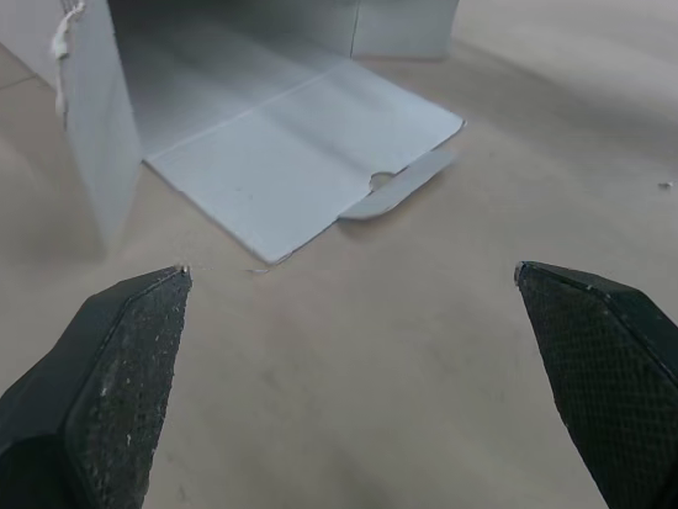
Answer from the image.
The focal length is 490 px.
How far off is the spot at pixel column 351, row 414 from whoever took this picture?

6 inches

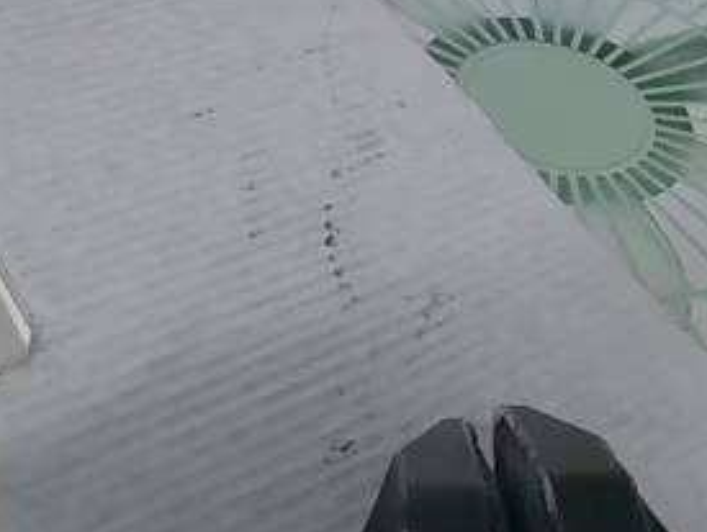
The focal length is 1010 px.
How far off is the spot at pixel column 649, row 389 from whoever took this picture?

4 inches

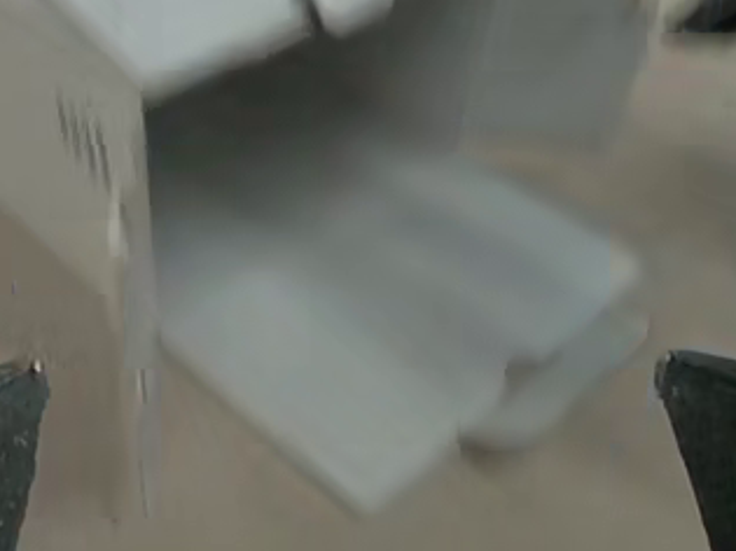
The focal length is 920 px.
How far off is the spot at pixel column 202, row 449 from whoever took this picture?

10 inches

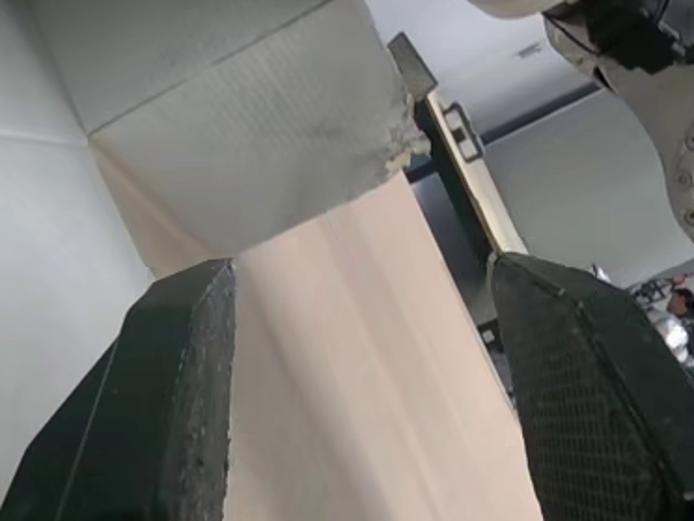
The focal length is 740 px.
How far off is the spot at pixel column 103, row 168 from whoever took this picture?

8 inches

